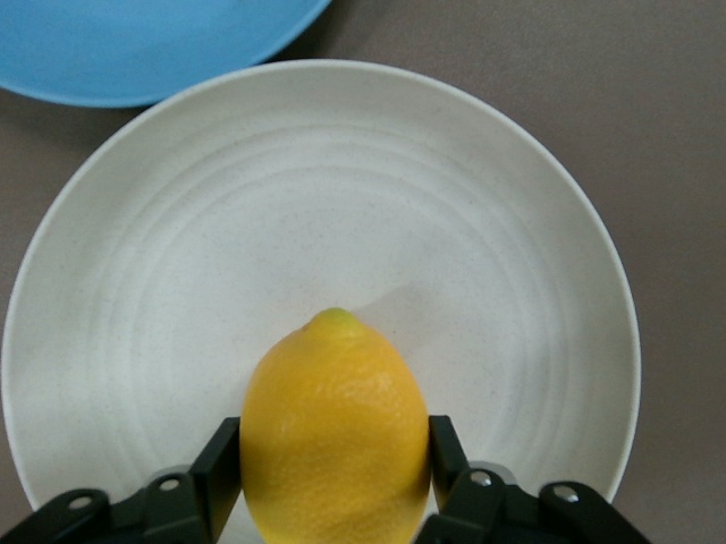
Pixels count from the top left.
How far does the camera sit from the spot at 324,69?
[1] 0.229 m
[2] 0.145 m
2
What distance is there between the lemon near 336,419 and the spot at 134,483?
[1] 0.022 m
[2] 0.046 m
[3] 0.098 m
3
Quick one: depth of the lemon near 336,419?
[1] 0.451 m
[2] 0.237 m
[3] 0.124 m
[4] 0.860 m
3
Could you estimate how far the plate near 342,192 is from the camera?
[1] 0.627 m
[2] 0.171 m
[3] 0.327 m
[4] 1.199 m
2
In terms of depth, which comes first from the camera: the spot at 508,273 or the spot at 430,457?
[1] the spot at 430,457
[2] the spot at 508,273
1
